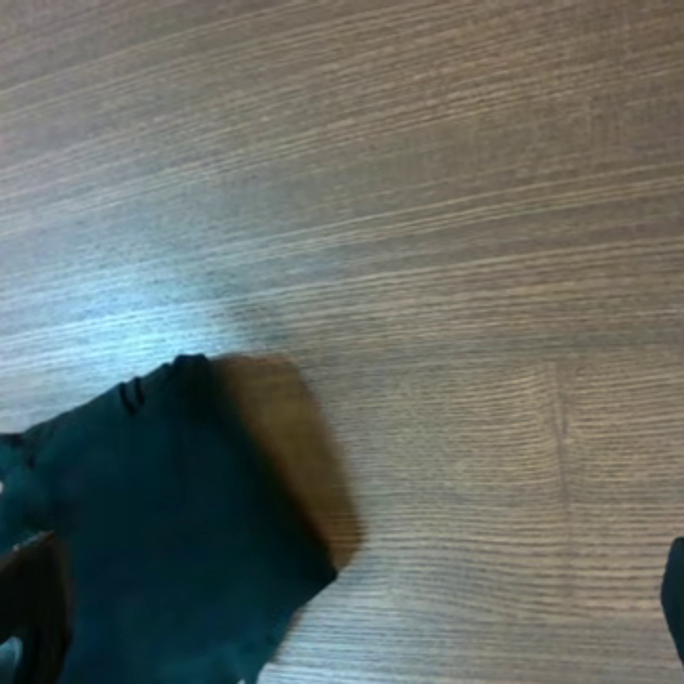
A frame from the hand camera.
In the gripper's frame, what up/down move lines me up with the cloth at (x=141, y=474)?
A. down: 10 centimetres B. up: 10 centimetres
A

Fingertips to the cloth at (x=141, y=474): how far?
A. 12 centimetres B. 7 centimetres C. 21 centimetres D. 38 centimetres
C

